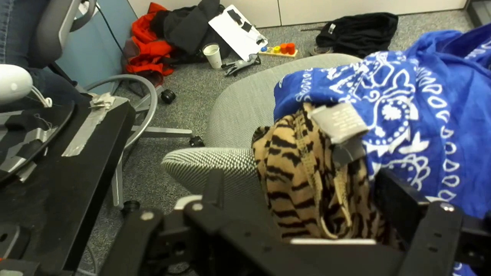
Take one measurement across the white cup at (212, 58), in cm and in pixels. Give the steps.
Real size ≈ 13.9 cm
Endpoints: (210, 43), (214, 68)
Apparent size = √((214 − 210)² + (68 − 43)²) = 25 px
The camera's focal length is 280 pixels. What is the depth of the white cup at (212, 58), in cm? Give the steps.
Distance = focal length × real size ÷ apparent size = 280 × 13.9 ÷ 25 = 155.7 cm
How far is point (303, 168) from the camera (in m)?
0.160
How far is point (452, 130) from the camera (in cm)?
15.2
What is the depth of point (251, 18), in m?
1.687
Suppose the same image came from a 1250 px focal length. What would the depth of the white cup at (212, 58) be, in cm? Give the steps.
Distance = focal length × real size ÷ apparent size = 1250 × 13.9 ÷ 25 = 695.0 cm
